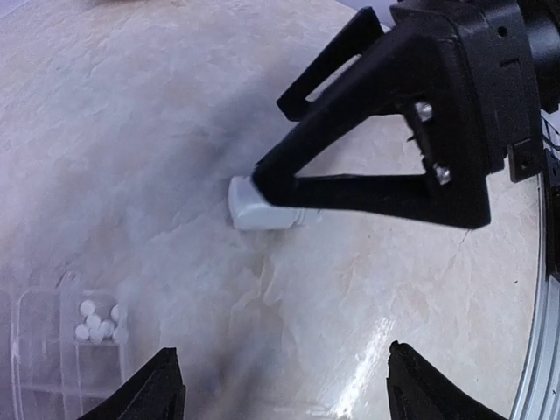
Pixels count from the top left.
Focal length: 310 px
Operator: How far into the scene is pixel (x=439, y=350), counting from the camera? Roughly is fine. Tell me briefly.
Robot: Pixel (x=439, y=350) sits about 17 centimeters away.
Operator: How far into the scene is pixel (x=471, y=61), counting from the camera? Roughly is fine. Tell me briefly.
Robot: Pixel (x=471, y=61) sits about 6 centimeters away.
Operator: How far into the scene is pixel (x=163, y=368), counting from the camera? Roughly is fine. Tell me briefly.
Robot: Pixel (x=163, y=368) sits about 8 centimeters away.
